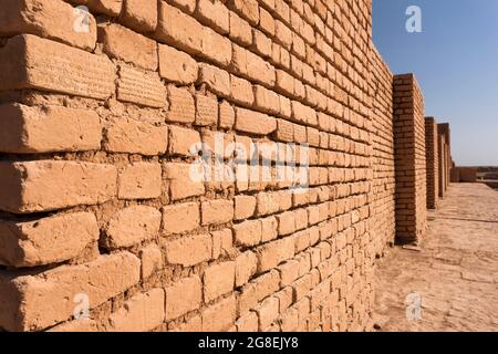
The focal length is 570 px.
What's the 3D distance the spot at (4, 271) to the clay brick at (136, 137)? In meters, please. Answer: distance from the spot at (4, 271) to the clay brick at (136, 137) is roughly 0.51 meters
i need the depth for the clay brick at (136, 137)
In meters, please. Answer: The distance between the lens and the clay brick at (136, 137) is 1.68 meters.
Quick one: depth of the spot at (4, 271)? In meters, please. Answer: Along the camera's viewing axis, the spot at (4, 271) is 1.53 meters out.
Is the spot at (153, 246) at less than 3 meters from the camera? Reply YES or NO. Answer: YES
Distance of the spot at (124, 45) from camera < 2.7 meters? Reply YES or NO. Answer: YES
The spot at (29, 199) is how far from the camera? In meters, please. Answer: Seen from the camera, the spot at (29, 199) lies at a depth of 1.51 meters.
